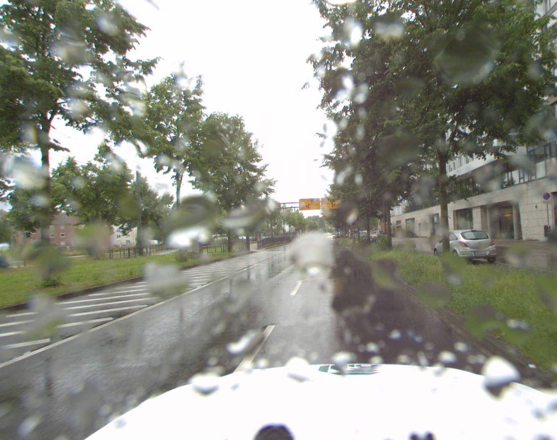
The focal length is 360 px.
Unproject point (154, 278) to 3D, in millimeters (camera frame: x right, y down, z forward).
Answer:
(-4710, 2286, 15160)

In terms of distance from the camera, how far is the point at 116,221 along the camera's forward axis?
57394 mm

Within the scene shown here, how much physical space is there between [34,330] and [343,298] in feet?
164

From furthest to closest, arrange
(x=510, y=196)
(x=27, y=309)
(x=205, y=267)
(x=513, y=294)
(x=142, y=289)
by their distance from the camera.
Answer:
(x=510, y=196) → (x=205, y=267) → (x=142, y=289) → (x=27, y=309) → (x=513, y=294)

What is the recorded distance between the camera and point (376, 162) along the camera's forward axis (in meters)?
22.1

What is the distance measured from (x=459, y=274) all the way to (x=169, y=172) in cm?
2028

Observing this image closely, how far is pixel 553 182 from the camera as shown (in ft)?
75.2

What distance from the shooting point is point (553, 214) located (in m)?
23.0

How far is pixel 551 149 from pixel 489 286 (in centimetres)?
2420

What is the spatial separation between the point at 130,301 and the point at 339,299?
47.3 meters

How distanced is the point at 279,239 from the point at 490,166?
114ft

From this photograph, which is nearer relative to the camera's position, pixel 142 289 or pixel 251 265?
pixel 142 289

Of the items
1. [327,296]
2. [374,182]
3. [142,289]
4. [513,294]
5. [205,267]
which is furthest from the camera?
[327,296]

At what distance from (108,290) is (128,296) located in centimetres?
195

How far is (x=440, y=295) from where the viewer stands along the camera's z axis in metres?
6.69

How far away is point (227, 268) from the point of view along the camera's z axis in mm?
18258

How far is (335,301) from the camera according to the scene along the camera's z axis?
5395 centimetres

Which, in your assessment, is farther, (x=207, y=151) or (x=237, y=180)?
(x=237, y=180)

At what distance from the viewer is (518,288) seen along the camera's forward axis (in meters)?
5.93

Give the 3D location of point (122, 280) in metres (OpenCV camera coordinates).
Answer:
(-5.23, 2.07, 13.59)

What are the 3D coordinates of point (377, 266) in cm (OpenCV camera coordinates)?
(437, 200, 1515)

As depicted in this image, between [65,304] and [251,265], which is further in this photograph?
[251,265]

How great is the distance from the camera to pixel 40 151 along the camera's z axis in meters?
10.6
